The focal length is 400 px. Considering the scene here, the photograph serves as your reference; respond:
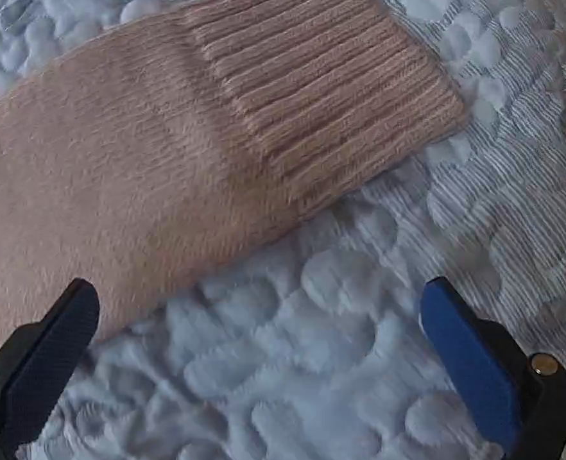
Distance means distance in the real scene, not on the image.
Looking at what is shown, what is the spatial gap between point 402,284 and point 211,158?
0.070m

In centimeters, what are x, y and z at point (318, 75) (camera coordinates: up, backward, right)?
(4.9, -12.0, 1.2)

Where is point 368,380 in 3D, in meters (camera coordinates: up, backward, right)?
(-0.046, -0.112, 0.026)

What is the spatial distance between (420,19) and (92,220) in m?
0.133

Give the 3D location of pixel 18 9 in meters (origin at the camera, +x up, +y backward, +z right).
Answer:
(0.097, -0.129, -0.121)

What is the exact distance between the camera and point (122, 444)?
4.46 inches

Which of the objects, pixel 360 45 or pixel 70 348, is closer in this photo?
pixel 70 348

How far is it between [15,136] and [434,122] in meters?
0.152

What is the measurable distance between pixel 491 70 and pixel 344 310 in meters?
0.096

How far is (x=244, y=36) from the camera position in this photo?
0.121m

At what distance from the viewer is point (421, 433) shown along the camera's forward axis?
0.109 m

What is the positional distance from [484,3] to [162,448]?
197 millimetres

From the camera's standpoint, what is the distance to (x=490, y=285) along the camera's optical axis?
11.2 cm

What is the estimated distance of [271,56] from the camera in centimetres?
12.0

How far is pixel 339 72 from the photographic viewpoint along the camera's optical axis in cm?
12.0

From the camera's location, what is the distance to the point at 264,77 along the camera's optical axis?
0.393 feet

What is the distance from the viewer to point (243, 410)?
113 millimetres

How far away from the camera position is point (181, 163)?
11.9 centimetres

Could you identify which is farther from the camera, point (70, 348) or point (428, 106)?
point (428, 106)

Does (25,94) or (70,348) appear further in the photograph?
(25,94)

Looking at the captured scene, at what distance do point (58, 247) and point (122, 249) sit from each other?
0.084 feet
